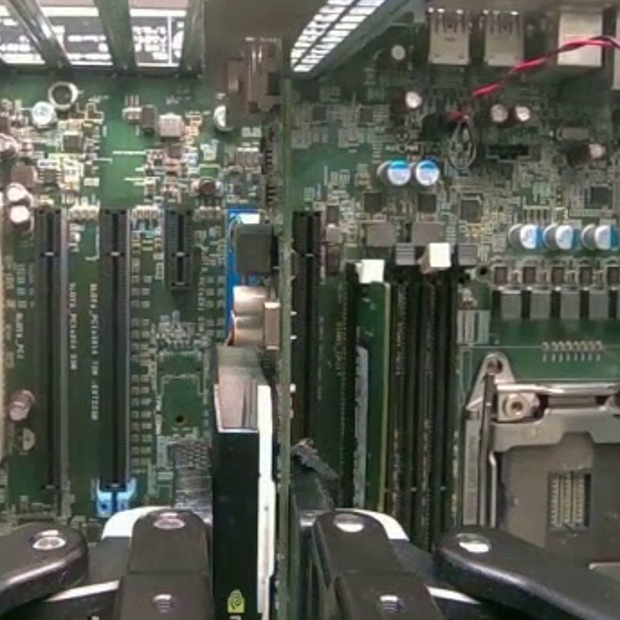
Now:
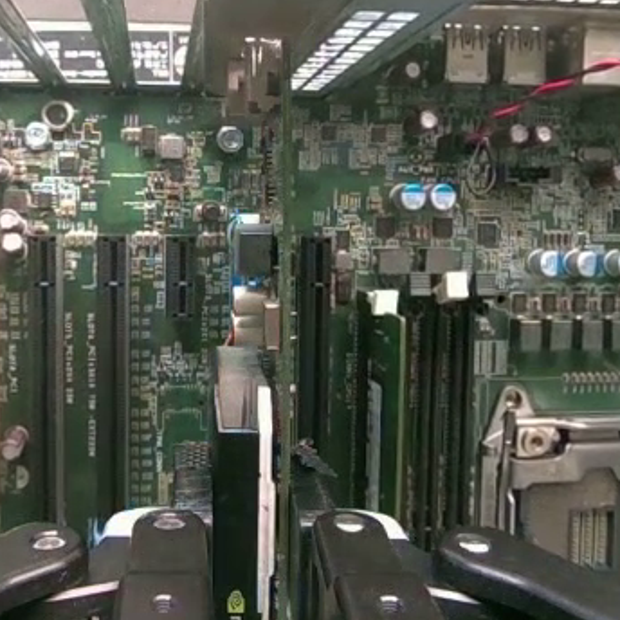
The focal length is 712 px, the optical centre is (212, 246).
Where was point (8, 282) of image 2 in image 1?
[15, 253]
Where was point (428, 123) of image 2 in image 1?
[412, 103]
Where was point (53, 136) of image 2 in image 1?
[58, 115]
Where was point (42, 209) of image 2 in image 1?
[47, 185]
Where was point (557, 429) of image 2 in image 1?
[537, 395]
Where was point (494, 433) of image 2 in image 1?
[477, 398]
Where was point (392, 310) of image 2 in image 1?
[378, 279]
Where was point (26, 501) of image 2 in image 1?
[32, 463]
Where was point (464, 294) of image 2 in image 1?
[446, 264]
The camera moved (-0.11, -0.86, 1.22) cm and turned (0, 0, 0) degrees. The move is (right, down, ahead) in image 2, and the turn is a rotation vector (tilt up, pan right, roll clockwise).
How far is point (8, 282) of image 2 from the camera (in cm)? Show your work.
In image 1: (15, 253)
Lens distortion: small
Without the rotation = (15, 253) rotated by (0, 0, 0) degrees = (15, 253)
Disparity in y = 253 − 282 = -29 px
Pixels from centre = 253 − 246 = 7 px
Depth = (focal length × move down − pixels from centre × move ahead) ÷ disparity = (712 × (-0.86) − 7 × 1.22) ÷ (-29) = (-612.32 − 8.54) ÷ (-29) = -620.86 ÷ (-29) = 21.4 cm
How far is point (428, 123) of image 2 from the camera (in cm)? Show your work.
In image 1: (412, 103)
Lens distortion: small
Without the rotation = (412, 103) rotated by (0, 0, 0) degrees = (412, 103)
Disparity in y = 103 − 123 = -20 px
Pixels from centre = 103 − 246 = -143 px
Depth = (focal length × move down − pixels from centre × move ahead) ÷ disparity = (712 × (-0.86) − (-143) × 1.22) ÷ (-20) = (-612.32 − (-174.46)) ÷ (-20) = -437.86 ÷ (-20) = 21.9 cm
